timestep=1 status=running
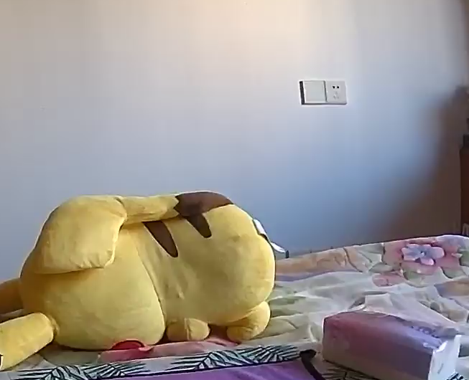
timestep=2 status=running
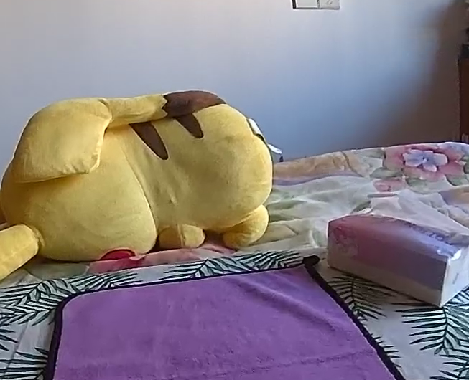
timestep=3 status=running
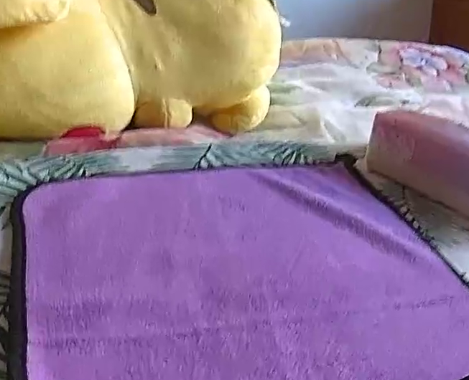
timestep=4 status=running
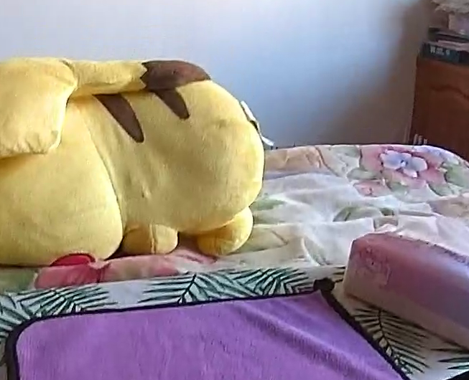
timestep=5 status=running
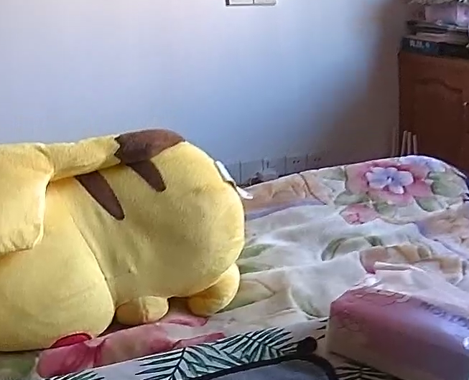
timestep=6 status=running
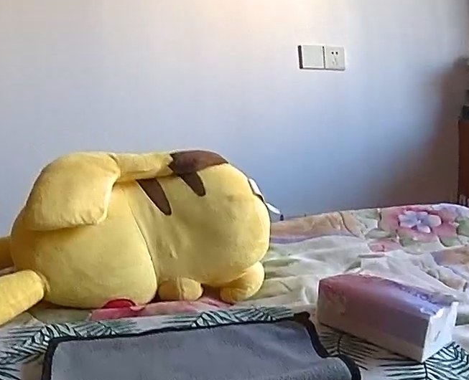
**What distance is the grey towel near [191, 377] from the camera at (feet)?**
1.6

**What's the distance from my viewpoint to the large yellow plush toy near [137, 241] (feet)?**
2.5

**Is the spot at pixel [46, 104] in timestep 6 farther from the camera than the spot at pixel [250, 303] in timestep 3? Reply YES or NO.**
YES.

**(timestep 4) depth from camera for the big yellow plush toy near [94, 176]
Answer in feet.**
1.8

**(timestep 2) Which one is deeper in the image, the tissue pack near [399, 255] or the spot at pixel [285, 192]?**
spot at pixel [285, 192]

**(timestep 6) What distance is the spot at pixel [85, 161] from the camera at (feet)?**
2.5

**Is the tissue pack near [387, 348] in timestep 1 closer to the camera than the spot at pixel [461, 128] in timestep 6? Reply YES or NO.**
YES.

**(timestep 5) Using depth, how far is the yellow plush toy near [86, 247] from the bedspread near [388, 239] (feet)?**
1.6

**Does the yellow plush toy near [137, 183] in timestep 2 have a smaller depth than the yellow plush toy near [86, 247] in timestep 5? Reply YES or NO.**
NO.

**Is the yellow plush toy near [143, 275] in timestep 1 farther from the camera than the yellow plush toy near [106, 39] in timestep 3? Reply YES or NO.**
YES.

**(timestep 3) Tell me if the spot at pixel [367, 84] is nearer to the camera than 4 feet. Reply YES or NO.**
YES.

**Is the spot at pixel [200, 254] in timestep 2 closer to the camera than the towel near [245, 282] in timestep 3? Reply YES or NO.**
NO.

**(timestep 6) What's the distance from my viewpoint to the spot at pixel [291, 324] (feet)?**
2.0

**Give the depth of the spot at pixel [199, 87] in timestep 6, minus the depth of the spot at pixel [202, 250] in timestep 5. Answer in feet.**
3.8

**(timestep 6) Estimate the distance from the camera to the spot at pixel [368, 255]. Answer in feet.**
3.2

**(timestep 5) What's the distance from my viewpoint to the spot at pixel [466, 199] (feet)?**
3.2

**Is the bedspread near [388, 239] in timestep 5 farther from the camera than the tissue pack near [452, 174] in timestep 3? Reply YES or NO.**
YES.

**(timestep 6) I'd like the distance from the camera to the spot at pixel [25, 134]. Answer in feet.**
5.5

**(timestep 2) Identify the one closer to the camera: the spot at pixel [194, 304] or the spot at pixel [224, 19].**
spot at pixel [194, 304]

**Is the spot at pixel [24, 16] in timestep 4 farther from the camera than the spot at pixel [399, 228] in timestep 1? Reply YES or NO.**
NO.

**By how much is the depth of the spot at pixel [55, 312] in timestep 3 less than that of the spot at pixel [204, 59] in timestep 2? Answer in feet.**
4.9

